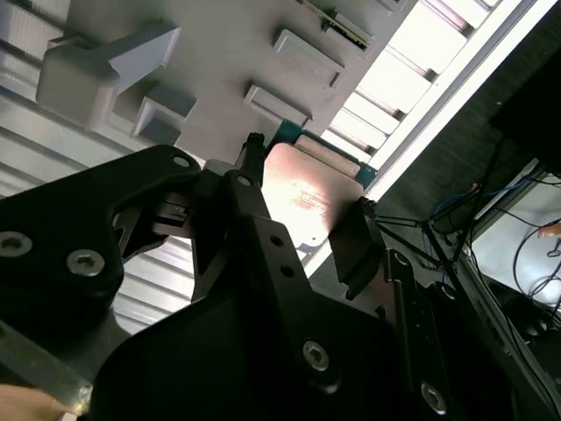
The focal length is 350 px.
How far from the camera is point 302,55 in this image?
10.36 inches

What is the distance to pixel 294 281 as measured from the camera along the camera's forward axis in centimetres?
7.7

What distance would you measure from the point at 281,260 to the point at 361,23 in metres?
0.242

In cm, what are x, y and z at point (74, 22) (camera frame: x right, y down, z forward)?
(-15.6, -14.3, 26.3)

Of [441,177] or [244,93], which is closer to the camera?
[244,93]

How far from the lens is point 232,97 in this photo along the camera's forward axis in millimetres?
292

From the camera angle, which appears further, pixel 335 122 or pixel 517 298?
pixel 517 298

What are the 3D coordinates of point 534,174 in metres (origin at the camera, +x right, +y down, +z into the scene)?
(0.732, -0.097, 0.985)

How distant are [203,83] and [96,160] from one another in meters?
0.137

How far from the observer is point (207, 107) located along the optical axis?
0.976 ft

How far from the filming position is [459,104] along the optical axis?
0.983 feet

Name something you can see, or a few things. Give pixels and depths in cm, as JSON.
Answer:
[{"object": "teal-rimmed holder", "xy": [286, 133], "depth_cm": 13.1}, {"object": "fixture plate", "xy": [220, 52], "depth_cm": 27.3}, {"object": "cpu", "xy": [312, 188], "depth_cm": 14.1}]

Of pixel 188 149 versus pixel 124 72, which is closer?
pixel 124 72

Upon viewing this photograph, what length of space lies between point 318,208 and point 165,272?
0.320 m

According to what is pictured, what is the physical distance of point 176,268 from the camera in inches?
16.32

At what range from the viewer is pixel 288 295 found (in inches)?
2.83

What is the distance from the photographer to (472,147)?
1.236 metres

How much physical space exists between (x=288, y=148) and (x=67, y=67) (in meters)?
0.103
